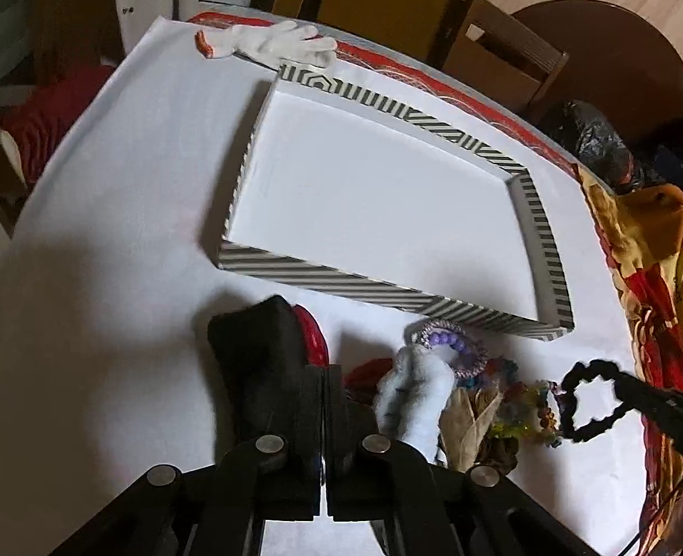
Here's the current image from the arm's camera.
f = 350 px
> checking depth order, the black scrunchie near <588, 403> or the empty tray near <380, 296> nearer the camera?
The empty tray
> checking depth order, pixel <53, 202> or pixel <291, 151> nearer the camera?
Pixel <53, 202>
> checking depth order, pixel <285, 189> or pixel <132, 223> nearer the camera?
Pixel <132, 223>
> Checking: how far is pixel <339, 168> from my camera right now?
Approx. 11.9 inches
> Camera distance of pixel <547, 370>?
Approx. 11.8 inches
